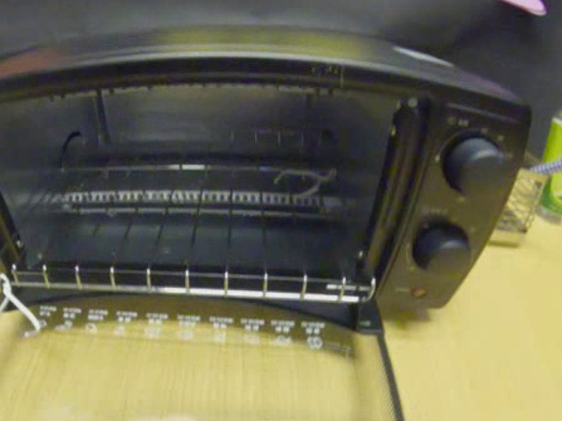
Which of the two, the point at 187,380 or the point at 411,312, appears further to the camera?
the point at 411,312

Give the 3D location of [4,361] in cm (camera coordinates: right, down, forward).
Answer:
(-19.1, 11.5, 21.5)

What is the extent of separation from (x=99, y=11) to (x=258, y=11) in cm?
25.2

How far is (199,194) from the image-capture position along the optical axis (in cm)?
34.1

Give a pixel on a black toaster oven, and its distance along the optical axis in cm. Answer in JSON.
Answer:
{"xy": [221, 174], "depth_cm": 34.1}

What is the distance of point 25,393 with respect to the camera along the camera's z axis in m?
0.195

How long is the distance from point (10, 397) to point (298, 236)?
0.826 ft

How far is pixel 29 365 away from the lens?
8.55 inches

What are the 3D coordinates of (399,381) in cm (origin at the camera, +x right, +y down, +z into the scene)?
(8.9, 12.7, 25.1)

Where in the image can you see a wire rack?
(191, 283)

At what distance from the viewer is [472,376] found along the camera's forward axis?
0.858 ft

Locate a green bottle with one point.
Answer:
(560, 145)

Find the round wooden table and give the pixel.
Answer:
(548, 399)

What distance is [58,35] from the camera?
0.549 m

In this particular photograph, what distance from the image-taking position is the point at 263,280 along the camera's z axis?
0.247m

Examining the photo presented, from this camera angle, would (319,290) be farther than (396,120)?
Yes

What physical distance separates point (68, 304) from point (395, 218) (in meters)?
0.245

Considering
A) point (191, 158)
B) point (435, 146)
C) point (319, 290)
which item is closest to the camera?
point (435, 146)

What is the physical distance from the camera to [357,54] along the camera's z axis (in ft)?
0.662

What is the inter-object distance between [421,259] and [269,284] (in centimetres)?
9.7

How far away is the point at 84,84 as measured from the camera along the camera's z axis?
0.547ft
